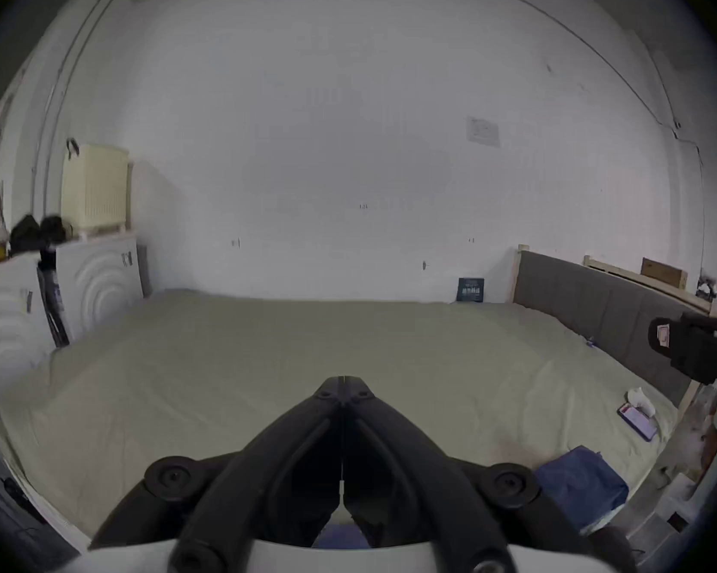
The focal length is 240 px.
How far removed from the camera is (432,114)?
103.0cm

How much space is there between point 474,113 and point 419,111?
1.115 ft

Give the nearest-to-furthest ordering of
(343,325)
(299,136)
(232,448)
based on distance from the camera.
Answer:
(232,448), (343,325), (299,136)

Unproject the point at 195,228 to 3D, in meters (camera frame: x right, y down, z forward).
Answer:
(-0.857, -0.301, 1.078)

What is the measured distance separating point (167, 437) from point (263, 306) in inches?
29.78

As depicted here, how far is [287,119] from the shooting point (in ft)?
3.23

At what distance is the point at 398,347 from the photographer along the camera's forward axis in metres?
0.76

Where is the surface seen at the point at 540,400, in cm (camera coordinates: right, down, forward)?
(47.2, 29.6, 47.4)

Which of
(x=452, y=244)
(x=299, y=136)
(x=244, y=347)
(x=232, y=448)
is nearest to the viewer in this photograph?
(x=232, y=448)

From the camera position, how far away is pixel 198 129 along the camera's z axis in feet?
3.06

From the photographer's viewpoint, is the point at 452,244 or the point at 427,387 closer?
the point at 427,387

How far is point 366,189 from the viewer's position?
1117 mm

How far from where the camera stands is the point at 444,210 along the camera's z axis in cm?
117.6

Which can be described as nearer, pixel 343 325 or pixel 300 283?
pixel 343 325

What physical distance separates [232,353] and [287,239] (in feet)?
2.20

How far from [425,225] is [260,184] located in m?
0.85

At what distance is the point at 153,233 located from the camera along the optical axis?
3.442 ft

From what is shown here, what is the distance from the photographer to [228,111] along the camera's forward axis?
93.0 cm

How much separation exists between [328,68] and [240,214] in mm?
908

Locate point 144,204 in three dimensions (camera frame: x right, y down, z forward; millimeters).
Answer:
(-1241, -467, 997)

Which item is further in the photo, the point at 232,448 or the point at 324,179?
the point at 324,179

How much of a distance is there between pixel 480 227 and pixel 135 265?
1893 millimetres

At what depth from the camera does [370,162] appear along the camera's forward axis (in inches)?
42.63
